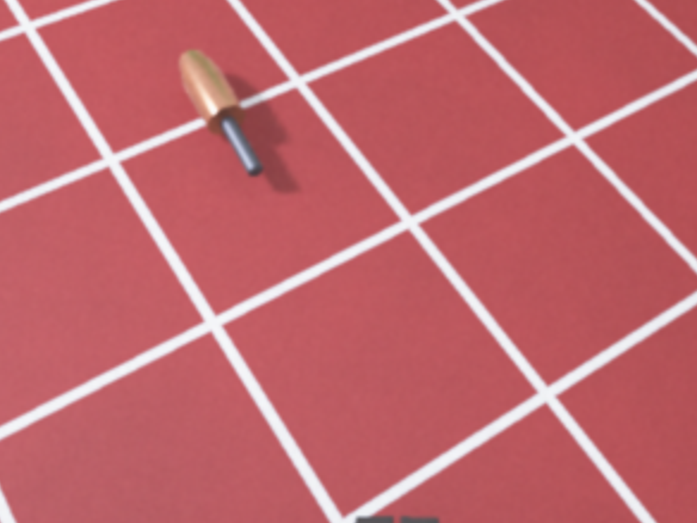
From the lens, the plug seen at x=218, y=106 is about 0.22 m away.
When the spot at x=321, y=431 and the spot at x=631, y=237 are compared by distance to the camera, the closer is the spot at x=321, y=431.
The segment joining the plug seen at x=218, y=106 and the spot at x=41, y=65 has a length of 0.05 m.
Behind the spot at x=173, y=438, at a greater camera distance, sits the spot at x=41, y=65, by 0.05 m.
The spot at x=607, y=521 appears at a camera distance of 0.18 m.
